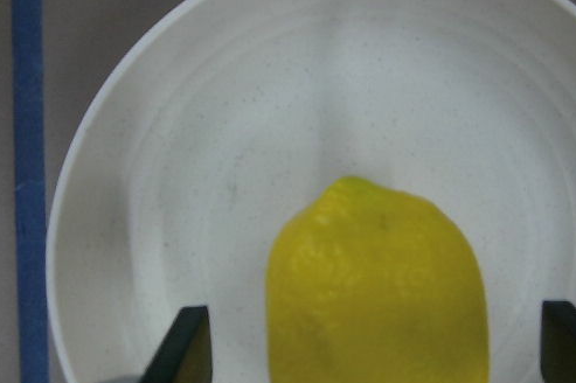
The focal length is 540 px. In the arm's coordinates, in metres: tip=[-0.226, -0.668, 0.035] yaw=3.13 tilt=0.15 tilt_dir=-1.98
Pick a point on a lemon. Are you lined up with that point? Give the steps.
Lemon: pixel (377, 318)
Where the gripper would land: (371, 315)
Offset right in the picture ≈ -0.002 m
Offset up in the picture ≈ 0.011 m
Picture right, in the arm's axes = (cos(yaw), sin(yaw)) = (cos(3.13), sin(3.13)) = (-1.000, 0.012)
Picture up, in the arm's axes = (-sin(yaw), cos(yaw)) = (-0.012, -1.000)
Move = offset right × picture right + offset up × picture up = -0.002 × (-1.000, 0.012) + 0.011 × (-0.012, -1.000) = (0.002, -0.011) m
Goal = tip + move = (-0.226, -0.668) + (0.002, -0.011) = (-0.224, -0.679) m
Distance to move = √(0.002² + (-0.011)²) = 0.011 m
Lined up (within 0.02 m)? 0.011 < 0.02, so yes
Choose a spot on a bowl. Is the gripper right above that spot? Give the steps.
Bowl: pixel (414, 67)
Where the gripper would land: (371, 315)
Offset right in the picture ≈ 0.019 m
Offset up in the picture ≈ 0.076 m
Picture right, in the arm's axes = (cos(yaw), sin(yaw)) = (cos(3.13), sin(3.13)) = (-1.000, 0.012)
Picture up, in the arm's axes = (-sin(yaw), cos(yaw)) = (-0.012, -1.000)
Move = offset right × picture right + offset up × picture up = 0.019 × (-1.000, 0.012) + 0.076 × (-0.012, -1.000) = (-0.020, -0.076) m
Goal = tip + move = (-0.226, -0.668) + (-0.020, -0.076) = (-0.246, -0.744) m
Distance to move = √((-0.020)² + (-0.076)²) = 0.079 m
Lined up (within 0.02 m)? 0.079 ≥ 0.02, so no
